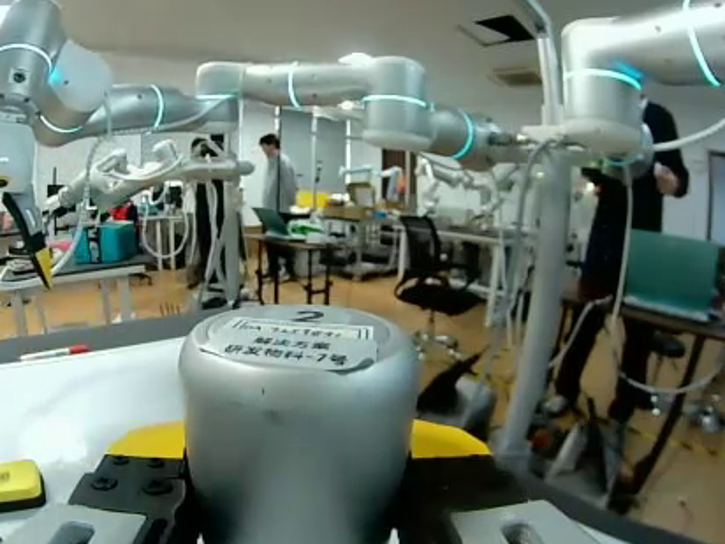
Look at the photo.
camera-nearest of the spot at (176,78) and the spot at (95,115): The spot at (95,115)
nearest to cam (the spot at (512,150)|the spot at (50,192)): The spot at (512,150)
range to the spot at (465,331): 2.86 m
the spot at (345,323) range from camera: 0.09 m
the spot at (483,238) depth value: 2.97 m
